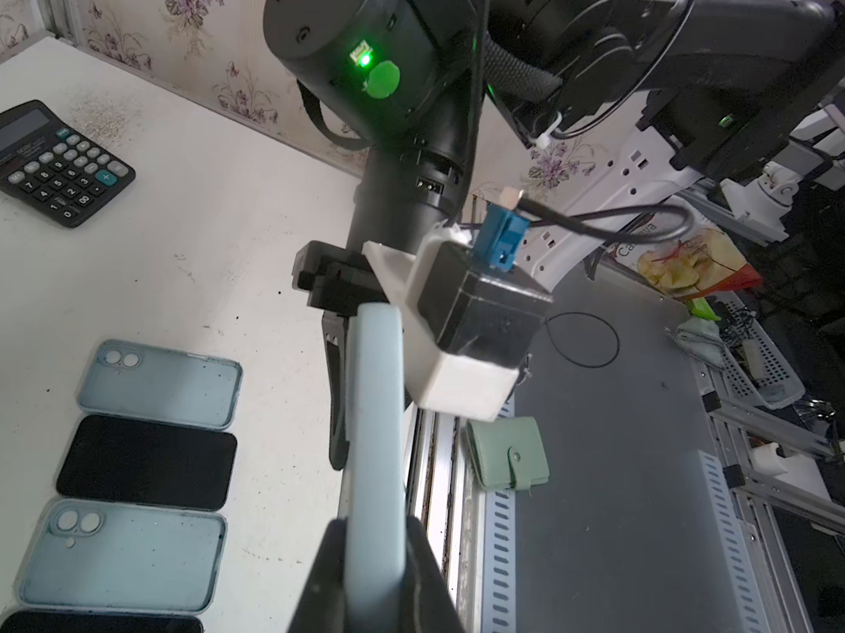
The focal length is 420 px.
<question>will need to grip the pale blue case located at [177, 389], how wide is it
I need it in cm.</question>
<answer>My estimate is 7.4 cm.</answer>
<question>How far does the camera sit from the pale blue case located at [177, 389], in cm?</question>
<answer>About 45.7 cm from the camera.</answer>
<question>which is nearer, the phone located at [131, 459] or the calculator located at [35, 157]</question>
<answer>Closer: the phone</answer>
